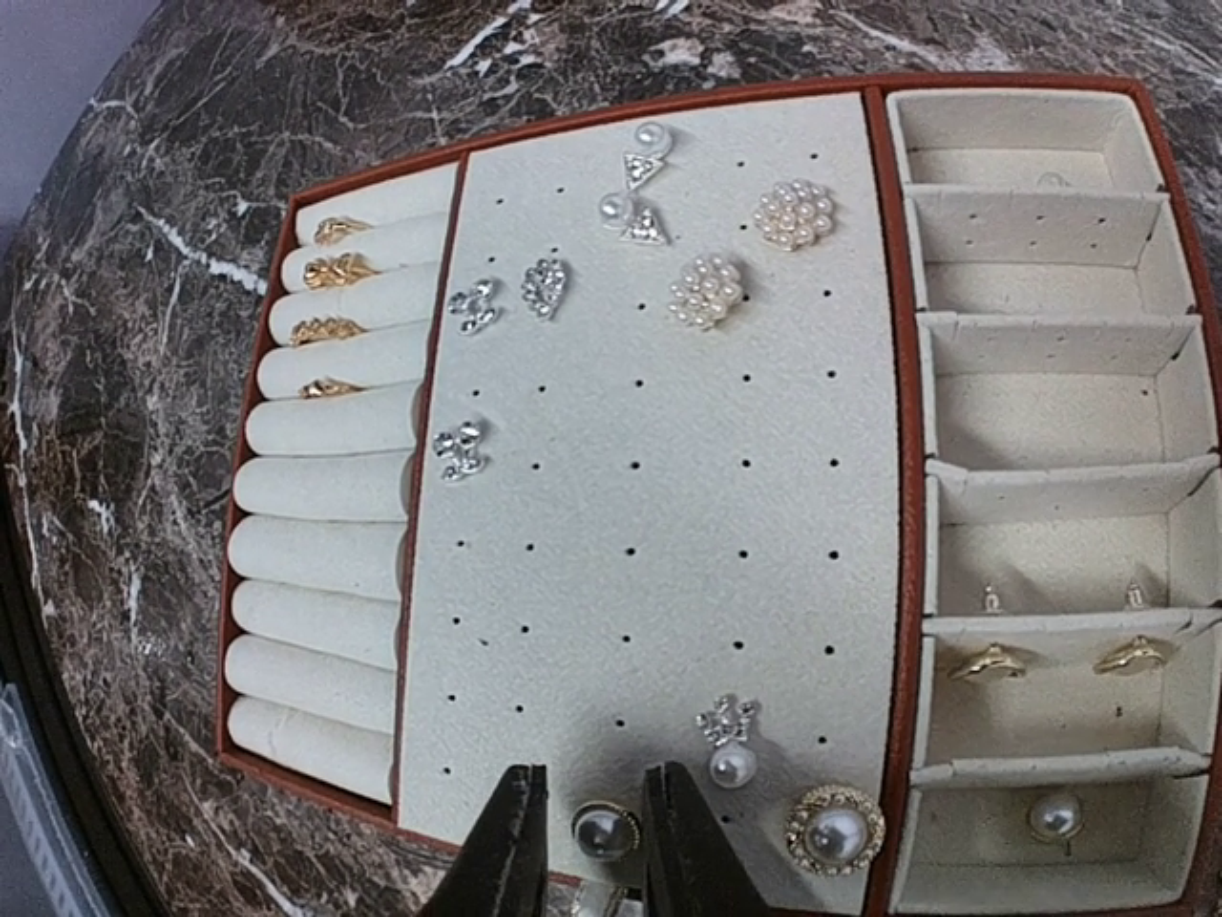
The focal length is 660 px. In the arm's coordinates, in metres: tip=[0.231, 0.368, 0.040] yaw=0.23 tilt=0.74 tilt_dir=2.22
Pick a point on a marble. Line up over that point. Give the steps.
Marble: pixel (239, 104)
Where the gripper would land: (610, 781)
Offset right in the picture ≈ -0.181 m
Offset up in the picture ≈ 0.240 m
Picture right, in the arm's axes = (cos(yaw), sin(yaw)) = (cos(0.23), sin(0.23)) = (0.974, 0.228)
Picture up, in the arm's axes = (-sin(yaw), cos(yaw)) = (-0.228, 0.974)
Move = offset right * picture right + offset up * picture up = -0.181 * (0.974, 0.228) + 0.240 * (-0.228, 0.974) = (-0.231, 0.192) m
Target = tip + move = (0.231, 0.368) + (-0.231, 0.192) = (0.000, 0.560) m
Length of the move = sqrt((-0.231)^2 + 0.192^2) = 0.300 m
Lined up before the move (within 0.02 m)? 0.300 >= 0.02, so no
